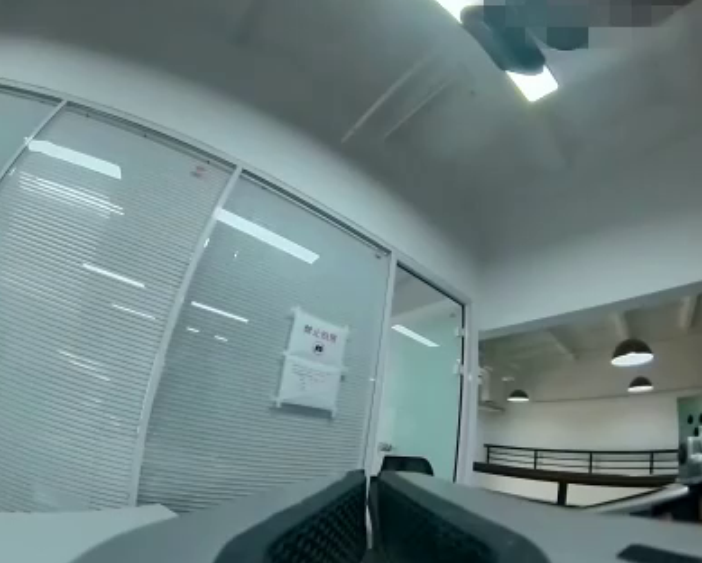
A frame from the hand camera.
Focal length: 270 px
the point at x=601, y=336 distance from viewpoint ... 4.3 m
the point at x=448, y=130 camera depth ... 2.5 m
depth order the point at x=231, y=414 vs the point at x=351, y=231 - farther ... the point at x=351, y=231
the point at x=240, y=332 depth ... 1.3 m
